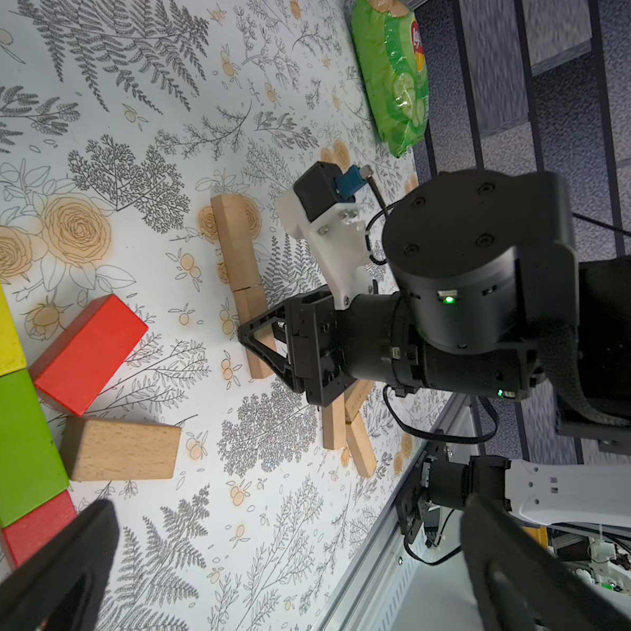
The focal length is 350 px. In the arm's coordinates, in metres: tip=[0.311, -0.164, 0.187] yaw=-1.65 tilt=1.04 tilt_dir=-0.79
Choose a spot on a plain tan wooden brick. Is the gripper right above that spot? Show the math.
Plain tan wooden brick: pixel (108, 450)
Where the gripper would land: (85, 462)
Error right in the image: about 0.011 m
Error up in the image: about 0.005 m
Image right, in the arm's axes = (cos(yaw), sin(yaw)) = (cos(-1.65), sin(-1.65)) = (-0.079, -0.997)
Image up, in the arm's axes = (-sin(yaw), cos(yaw)) = (0.997, -0.079)
Move = error right * image right + error up * image up = 0.011 * (-0.079, -0.997) + 0.005 * (0.997, -0.079) = (0.004, -0.011) m
New position = tip + move = (0.311, -0.164) + (0.004, -0.011) = (0.315, -0.175) m
Distance to move = sqrt(0.004^2 + (-0.011)^2) = 0.012 m
Lined up (within 0.02 m)? 0.012 < 0.02, so yes
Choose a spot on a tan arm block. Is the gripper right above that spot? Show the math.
Tan arm block: pixel (360, 448)
Where the gripper would land: (85, 462)
Error right in the image: about 0.309 m
Error up in the image: about -0.018 m (measured parallel to the ground, though from here the point appears above the landing spot)
Image right, in the arm's axes = (cos(yaw), sin(yaw)) = (cos(-1.65), sin(-1.65)) = (-0.079, -0.997)
Image up, in the arm's axes = (-sin(yaw), cos(yaw)) = (0.997, -0.079)
Move = error right * image right + error up * image up = 0.309 * (-0.079, -0.997) + (-0.018) * (0.997, -0.079) = (-0.042, -0.307) m
New position = tip + move = (0.311, -0.164) + (-0.042, -0.307) = (0.269, -0.471) m
Distance to move = sqrt((-0.042)^2 + (-0.307)^2) = 0.310 m
Lined up (within 0.02 m)? 0.310 >= 0.02, so no
